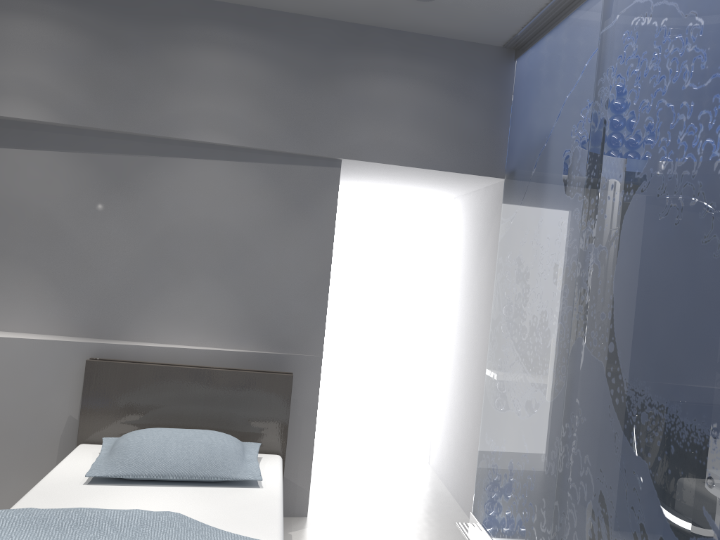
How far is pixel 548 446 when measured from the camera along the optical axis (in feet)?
8.86

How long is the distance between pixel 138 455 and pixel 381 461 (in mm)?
2342

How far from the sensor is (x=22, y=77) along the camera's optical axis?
317 cm

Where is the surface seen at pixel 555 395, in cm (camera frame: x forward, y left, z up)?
(269, -84, -54)

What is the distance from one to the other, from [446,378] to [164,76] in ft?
8.79

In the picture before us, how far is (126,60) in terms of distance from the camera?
10.7ft

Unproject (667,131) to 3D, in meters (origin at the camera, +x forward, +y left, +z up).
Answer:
(2.02, -1.00, 0.45)

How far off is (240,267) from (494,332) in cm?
145

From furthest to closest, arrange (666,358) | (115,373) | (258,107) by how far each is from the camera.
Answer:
(258,107) → (115,373) → (666,358)

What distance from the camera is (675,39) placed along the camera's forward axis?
203cm

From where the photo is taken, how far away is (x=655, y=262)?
2.02 metres

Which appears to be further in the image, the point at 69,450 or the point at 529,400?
the point at 69,450

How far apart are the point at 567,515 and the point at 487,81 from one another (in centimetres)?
233

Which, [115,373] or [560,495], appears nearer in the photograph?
[560,495]

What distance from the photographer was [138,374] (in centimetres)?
313

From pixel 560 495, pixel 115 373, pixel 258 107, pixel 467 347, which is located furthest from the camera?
pixel 467 347

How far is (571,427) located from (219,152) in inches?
88.1

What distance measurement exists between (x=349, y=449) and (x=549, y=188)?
2.77 m

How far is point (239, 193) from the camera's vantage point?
3398 millimetres

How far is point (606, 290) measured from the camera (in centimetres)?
230

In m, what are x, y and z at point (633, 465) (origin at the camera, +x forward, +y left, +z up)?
(2.03, -0.89, -0.64)

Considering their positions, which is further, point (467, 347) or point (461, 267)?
point (461, 267)

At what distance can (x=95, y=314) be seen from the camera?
3312 mm
